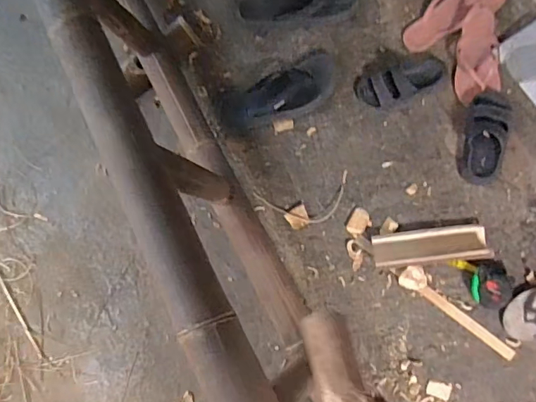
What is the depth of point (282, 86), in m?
1.09
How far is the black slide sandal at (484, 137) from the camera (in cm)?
96.7
